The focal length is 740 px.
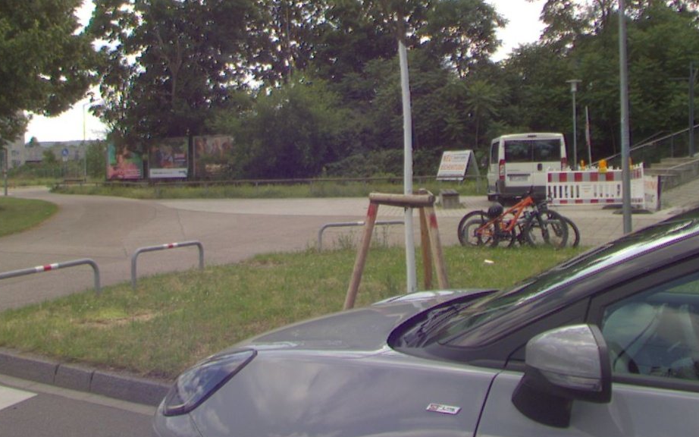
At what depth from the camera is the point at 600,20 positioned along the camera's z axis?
5336cm

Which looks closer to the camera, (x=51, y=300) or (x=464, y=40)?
(x=51, y=300)

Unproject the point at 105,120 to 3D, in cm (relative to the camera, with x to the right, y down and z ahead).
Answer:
(-1670, -644, 4950)

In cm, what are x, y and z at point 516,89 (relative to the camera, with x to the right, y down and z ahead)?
(1021, -767, 4628)

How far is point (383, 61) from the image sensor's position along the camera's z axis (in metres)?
49.7

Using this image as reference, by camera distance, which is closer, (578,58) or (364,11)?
(364,11)

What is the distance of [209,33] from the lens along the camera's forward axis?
50808mm

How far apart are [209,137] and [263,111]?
6.72 meters

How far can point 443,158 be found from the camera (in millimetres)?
40057

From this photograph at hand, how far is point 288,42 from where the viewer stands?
6731 centimetres

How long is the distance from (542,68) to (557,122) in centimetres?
360

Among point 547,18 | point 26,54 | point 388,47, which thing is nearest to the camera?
point 26,54

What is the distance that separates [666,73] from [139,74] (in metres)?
33.1

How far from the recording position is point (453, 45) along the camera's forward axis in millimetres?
48617

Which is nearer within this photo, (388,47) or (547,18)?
(547,18)

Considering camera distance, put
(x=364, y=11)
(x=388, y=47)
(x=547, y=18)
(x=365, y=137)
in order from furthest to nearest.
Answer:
(x=388, y=47)
(x=547, y=18)
(x=365, y=137)
(x=364, y=11)

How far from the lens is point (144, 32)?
52369 mm

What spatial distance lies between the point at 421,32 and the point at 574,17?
11174 millimetres

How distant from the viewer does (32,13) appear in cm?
1855

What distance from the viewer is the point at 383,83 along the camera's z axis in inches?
1968

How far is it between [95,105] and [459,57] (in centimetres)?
2492

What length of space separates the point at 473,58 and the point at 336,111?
31.2ft

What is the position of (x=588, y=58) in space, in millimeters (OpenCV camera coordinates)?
(13440, -8743, 42783)
